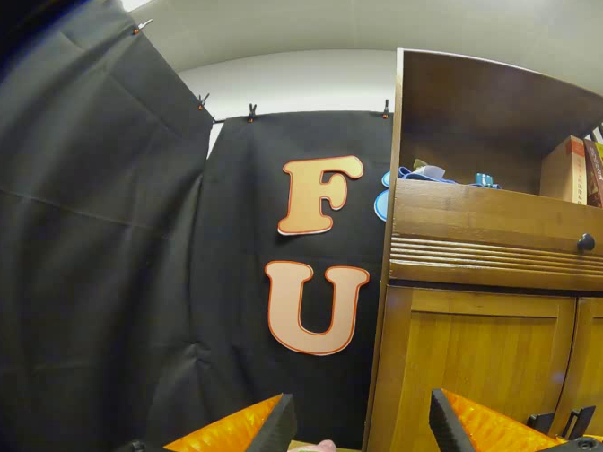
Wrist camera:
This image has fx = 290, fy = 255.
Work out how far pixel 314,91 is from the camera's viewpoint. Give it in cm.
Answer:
The camera is 121.0 cm from pixel 314,91.
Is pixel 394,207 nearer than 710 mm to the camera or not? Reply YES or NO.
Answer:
YES
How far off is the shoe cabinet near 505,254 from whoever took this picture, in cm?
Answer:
The shoe cabinet near 505,254 sits about 28.1 cm away.
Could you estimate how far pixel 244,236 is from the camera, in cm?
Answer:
Estimated at 99.1 cm.
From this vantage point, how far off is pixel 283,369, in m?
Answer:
About 0.840 m.
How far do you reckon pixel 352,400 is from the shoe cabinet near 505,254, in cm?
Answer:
The distance is about 77.2 cm.
